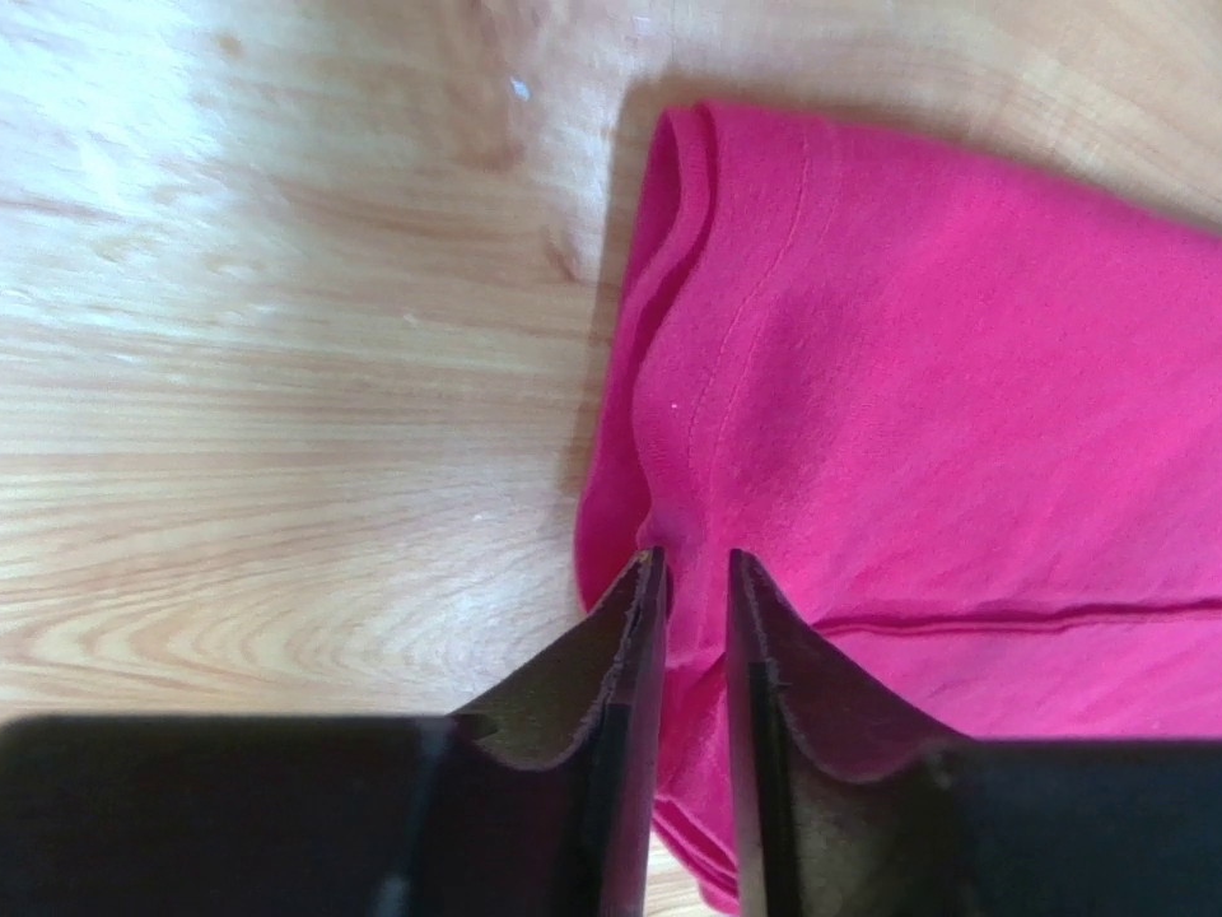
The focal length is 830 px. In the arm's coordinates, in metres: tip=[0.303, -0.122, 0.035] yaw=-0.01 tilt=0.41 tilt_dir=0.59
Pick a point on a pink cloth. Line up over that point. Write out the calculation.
Pink cloth: at (1092, 454)
Going straight down, the gripper lands at: (672, 525)
Gap right in the image ≈ 0.113 m
Gap up in the image ≈ -0.016 m (measured parallel to the ground, though from here the point appears above the landing spot)
Image right, in the arm's axes = (cos(yaw), sin(yaw)) = (cos(-0.01), sin(-0.01)) = (1.000, -0.010)
Image up, in the arm's axes = (-sin(yaw), cos(yaw)) = (0.010, 1.000)
Move = gap right * image right + gap up * image up = 0.113 * (1.000, -0.010) + (-0.016) * (0.010, 1.000) = (0.113, -0.017) m
Target = tip + move = (0.303, -0.122) + (0.113, -0.017) = (0.416, -0.139) m
Distance to move = sqrt(0.113^2 + (-0.017)^2) = 0.114 m
Lined up before moving (within 0.02 m)? 0.114 >= 0.02, so no
